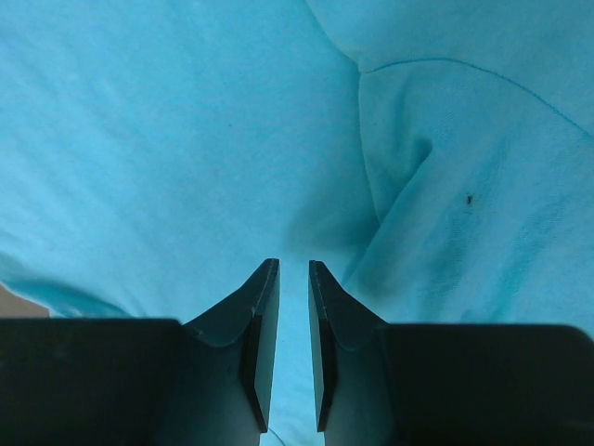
Camera-to-point at x=511, y=222 range? -> About 0.141 m from the camera.
How far away from the viewer does the point at x=125, y=306 sit? -> Looks like 0.206 m.
What distance separates the point at x=489, y=63 from the camera? -> It's 0.116 m away.
If I'm looking through this camera, how far away is the point at x=442, y=234? -> The camera is 0.144 m from the point at x=442, y=234.
What depth would a depth sensor at the camera report for the point at x=568, y=71? -> About 0.114 m.
Distance of the point at x=568, y=71 relative to the point at x=225, y=62? -> Estimated: 0.113 m.
what is distance between the point at x=547, y=60 and the point at x=125, y=306 -> approx 0.222 m
